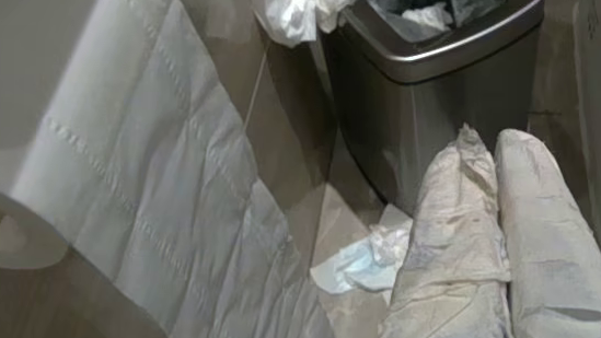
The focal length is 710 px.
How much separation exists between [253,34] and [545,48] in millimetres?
507

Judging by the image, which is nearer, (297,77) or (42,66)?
(42,66)

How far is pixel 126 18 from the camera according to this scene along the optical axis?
0.234 metres

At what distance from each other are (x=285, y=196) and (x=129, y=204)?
1.623 ft

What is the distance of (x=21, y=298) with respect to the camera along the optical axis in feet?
1.117

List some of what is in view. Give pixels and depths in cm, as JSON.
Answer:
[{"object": "steel bin", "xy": [432, 46], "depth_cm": 59.2}]

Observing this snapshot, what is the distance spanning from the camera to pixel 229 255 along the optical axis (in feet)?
1.067

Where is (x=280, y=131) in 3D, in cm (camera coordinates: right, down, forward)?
(-1.6, -3.5, 70.9)

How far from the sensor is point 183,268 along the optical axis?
278mm

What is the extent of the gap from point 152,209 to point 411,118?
0.440 metres

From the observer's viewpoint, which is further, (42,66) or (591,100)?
(591,100)

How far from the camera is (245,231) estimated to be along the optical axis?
0.342 metres

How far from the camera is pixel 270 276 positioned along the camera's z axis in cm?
38.1

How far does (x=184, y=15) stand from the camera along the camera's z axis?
0.265 metres

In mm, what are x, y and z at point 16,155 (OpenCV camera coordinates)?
(-70, -3, 193)

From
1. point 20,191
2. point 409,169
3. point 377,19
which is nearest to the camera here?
point 20,191

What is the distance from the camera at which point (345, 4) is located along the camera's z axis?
2.077 feet

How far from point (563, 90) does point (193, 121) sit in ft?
2.455
